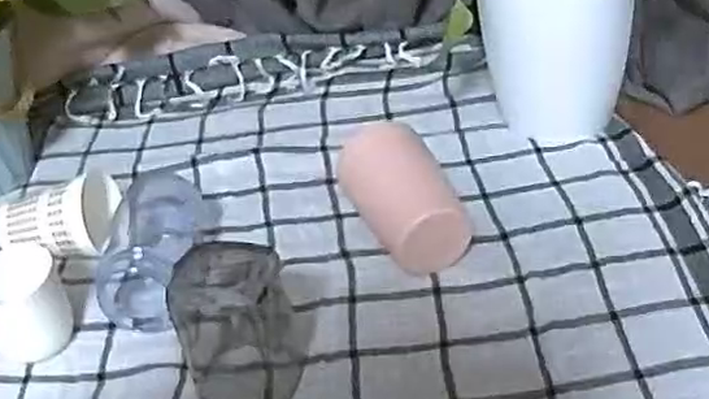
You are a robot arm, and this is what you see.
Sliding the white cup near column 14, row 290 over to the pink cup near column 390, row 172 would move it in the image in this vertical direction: up.
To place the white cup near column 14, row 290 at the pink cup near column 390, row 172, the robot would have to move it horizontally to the right in the image.
